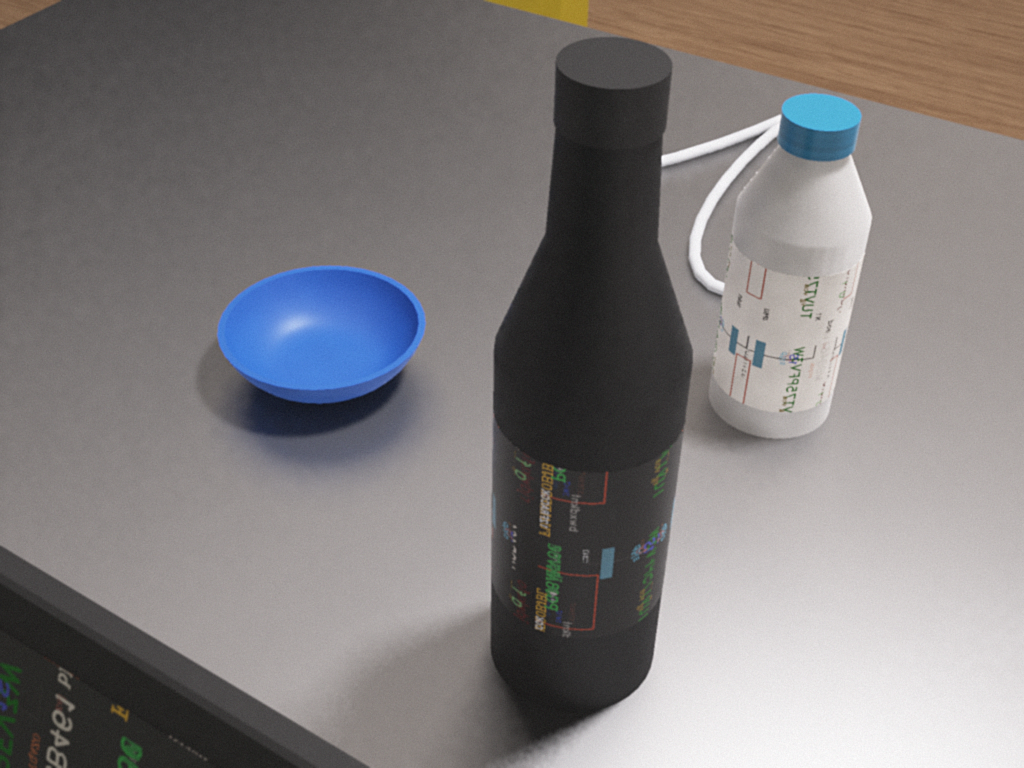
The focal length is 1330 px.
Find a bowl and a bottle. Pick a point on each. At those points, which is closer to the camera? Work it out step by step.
Bowl: at (321, 332), depth ≈ 62.4 cm
Bottle: at (590, 398), depth ≈ 37.5 cm
Comparison: 37.5 < 62.4
Closer: bottle
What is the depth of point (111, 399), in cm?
59.0
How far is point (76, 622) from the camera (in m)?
0.217
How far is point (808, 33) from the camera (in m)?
2.409
